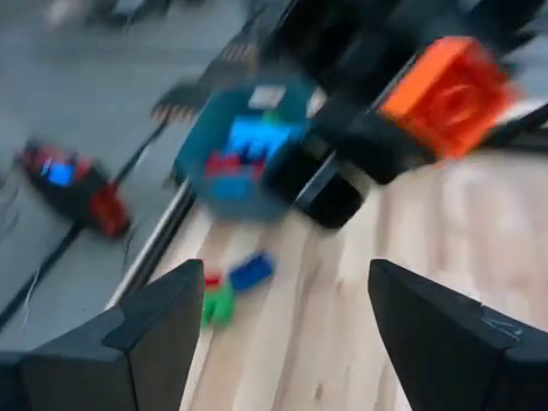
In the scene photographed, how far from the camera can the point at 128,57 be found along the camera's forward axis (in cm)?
338.8

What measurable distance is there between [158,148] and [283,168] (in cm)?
222.7

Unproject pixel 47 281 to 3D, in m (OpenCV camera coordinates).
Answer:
(-1.051, 0.352, 1.642)

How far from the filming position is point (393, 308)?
0.09 metres

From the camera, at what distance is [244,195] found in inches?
21.93

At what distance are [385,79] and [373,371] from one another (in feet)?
1.15

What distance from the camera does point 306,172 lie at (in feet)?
0.75

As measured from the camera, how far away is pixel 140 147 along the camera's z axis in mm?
2330

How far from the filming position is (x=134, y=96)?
2841 millimetres

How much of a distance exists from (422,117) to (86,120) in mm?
2981

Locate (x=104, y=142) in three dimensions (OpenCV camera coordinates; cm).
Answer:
(-114.6, -42.7, 243.0)

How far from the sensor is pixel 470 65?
134 millimetres

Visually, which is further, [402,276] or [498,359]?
[402,276]

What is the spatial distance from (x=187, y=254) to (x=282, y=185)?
1.313 ft

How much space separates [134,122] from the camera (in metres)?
2.56

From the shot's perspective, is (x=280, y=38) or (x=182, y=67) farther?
(x=182, y=67)

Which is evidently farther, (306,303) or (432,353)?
(306,303)
